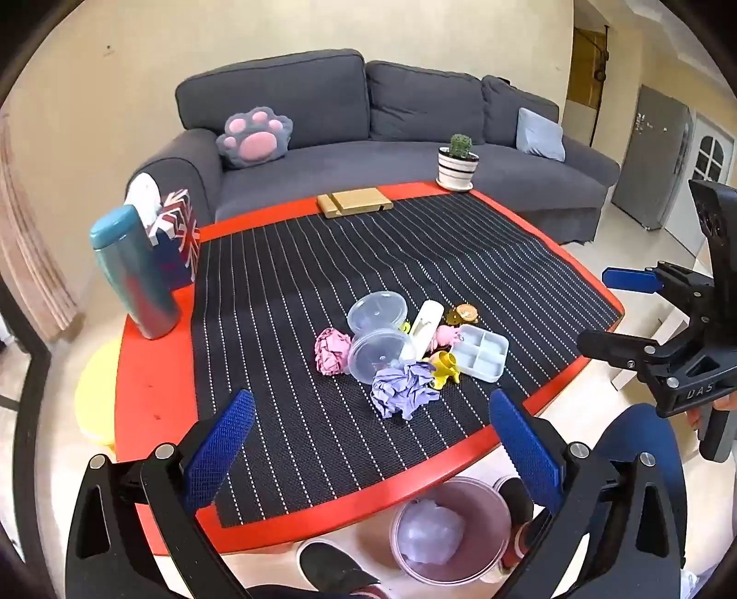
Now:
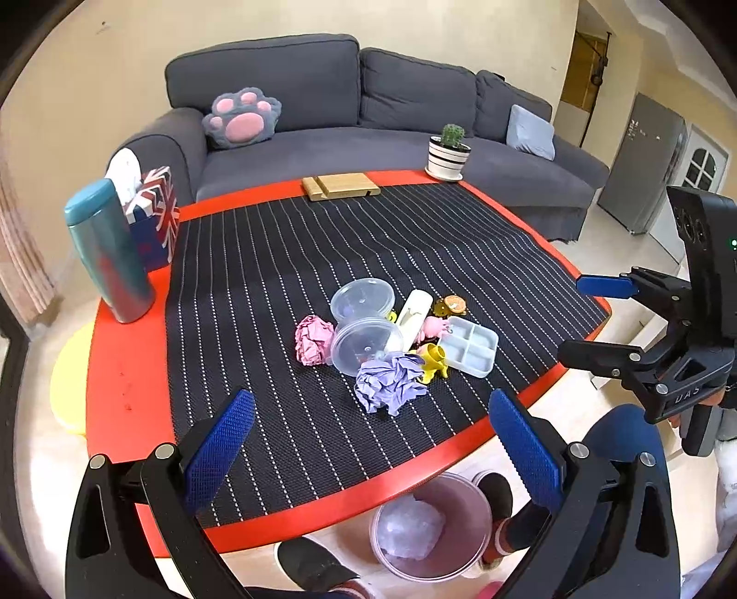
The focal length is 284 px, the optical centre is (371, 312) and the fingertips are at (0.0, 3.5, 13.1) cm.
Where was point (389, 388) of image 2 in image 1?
[402, 394]
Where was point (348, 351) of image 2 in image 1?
[364, 361]
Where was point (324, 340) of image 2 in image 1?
[342, 351]
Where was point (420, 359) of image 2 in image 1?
[431, 366]
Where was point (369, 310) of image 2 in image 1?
[384, 322]
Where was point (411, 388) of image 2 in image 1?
[423, 393]
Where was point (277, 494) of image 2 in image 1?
[298, 495]
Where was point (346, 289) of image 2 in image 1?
[362, 302]
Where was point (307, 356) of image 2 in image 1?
[326, 367]
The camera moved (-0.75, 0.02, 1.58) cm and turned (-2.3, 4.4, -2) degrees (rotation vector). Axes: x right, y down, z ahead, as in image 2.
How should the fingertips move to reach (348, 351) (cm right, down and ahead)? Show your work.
Same point in image 1: (364, 361)
Lens distortion: small
Without the rotation = (364, 361) rotated by (2.3, -4.4, 2) degrees = (341, 349)
Disparity in x = 341 − 348 = -7 px, too small to triangulate
Estimated depth ≈ 21.9 cm
Right of the camera = (x − centre x) × depth / focal length = (348 − 371) × 21.9 / 284 = -1.8 cm
Down from the camera = (y − centre y) × depth / focal length = (351 − 312) × 21.9 / 284 = 3.0 cm
Offset = (right, down, depth) − fingertips = (-1.8, 3.0, 21.9) − (0.0, 3.5, 13.1) = (-1.8, -0.5, 8.8) cm
Would the fingertips close on that exact spot? no
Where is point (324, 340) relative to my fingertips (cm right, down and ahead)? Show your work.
Same point in image 1: (342, 351)
Lens distortion: small
Without the rotation = (342, 351) rotated by (2.3, -4.4, 2) degrees = (319, 338)
Disparity in x = 319 − 324 = -5 px, too small to triangulate
Estimated depth ≈ 22.6 cm
Right of the camera = (x − centre x) × depth / focal length = (324 − 371) × 22.6 / 284 = -3.7 cm
Down from the camera = (y − centre y) × depth / focal length = (340 − 312) × 22.6 / 284 = 2.2 cm
Offset = (right, down, depth) − fingertips = (-3.7, 2.2, 22.6) − (0.0, 3.5, 13.1) = (-3.7, -1.3, 9.5) cm
Would the fingertips close on that exact spot? no
